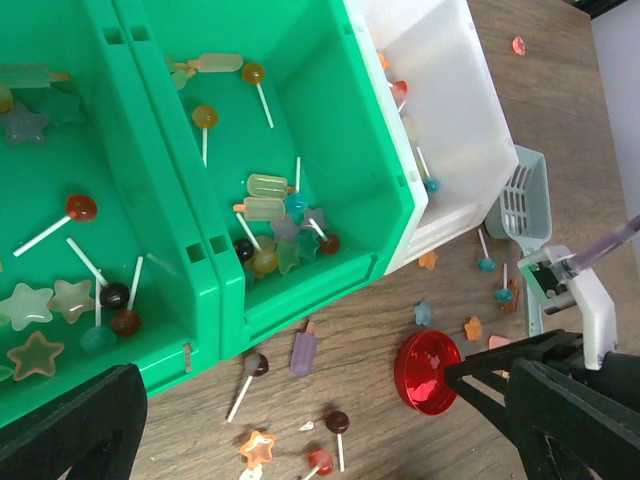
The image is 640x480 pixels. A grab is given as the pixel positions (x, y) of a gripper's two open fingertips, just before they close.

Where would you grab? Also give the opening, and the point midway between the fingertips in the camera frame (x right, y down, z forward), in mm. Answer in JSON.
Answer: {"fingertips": [[317, 406], [349, 433]], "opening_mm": 33, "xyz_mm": [7, 120, 265]}

